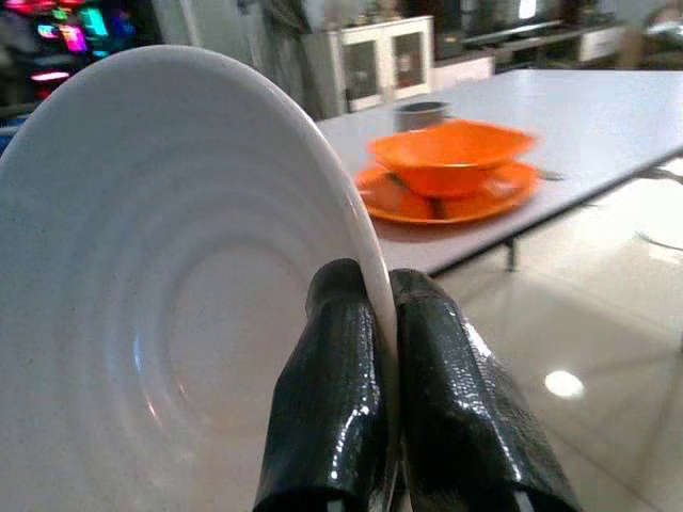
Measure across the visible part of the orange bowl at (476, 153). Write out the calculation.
Real size: about 16.5 cm
Endpoints: (396, 172), (533, 141)
Size in pixels = sqrt((533 - 396)^2 + (172 - 141)^2) = 140 px
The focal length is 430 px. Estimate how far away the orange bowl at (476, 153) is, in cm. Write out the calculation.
Depth = focal length * real size / size in pixels = 430 * 16.5 / 140 = 50.7 cm
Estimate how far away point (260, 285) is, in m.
0.13
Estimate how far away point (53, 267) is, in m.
0.14
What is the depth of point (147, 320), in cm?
14.8
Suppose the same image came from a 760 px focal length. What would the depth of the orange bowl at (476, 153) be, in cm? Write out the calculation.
Depth = focal length * real size / size in pixels = 760 * 16.5 / 140 = 89.6 cm
